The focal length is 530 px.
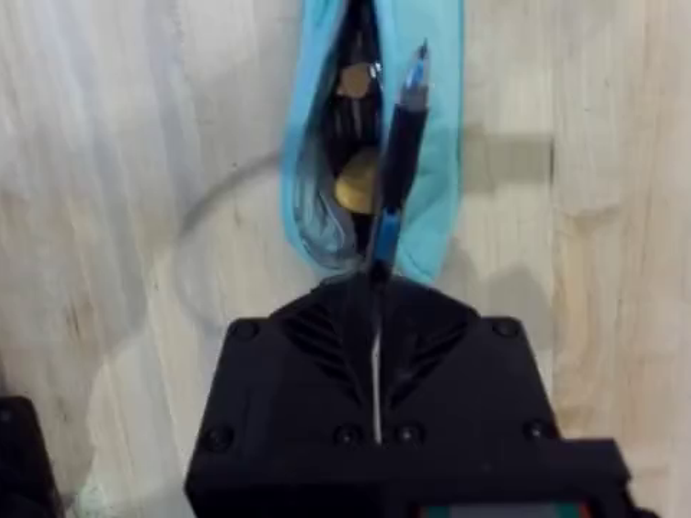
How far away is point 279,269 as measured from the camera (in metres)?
0.364

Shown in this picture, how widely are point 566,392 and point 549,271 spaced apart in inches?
3.75

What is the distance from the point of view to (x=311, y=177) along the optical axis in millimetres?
282

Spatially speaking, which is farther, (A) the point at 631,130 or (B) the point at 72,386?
(B) the point at 72,386

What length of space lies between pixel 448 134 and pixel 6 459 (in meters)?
0.385

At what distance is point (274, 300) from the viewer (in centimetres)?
37.0

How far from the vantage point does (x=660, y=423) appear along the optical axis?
0.384 meters

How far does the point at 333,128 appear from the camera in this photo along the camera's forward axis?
1.014 ft

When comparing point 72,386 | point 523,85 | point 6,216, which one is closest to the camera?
point 523,85

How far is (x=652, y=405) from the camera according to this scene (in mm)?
380

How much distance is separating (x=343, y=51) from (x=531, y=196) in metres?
0.155

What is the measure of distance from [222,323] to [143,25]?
19.9 centimetres

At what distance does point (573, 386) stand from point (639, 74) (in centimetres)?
21.9

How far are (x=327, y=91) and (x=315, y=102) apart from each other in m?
0.029

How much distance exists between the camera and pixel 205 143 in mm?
344

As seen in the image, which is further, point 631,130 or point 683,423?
point 683,423

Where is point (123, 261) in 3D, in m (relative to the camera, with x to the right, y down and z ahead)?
(-0.151, 0.001, 0.367)

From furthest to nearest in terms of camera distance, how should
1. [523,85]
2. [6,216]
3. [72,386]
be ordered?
[72,386]
[6,216]
[523,85]

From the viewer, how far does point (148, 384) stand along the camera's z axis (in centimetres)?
39.2

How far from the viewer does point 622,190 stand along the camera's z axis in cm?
34.0

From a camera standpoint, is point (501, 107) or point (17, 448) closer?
point (501, 107)

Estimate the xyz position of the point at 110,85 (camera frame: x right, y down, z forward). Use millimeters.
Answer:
(-147, -109, 336)

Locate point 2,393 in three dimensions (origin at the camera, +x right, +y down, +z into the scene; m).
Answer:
(-0.250, 0.098, 0.398)
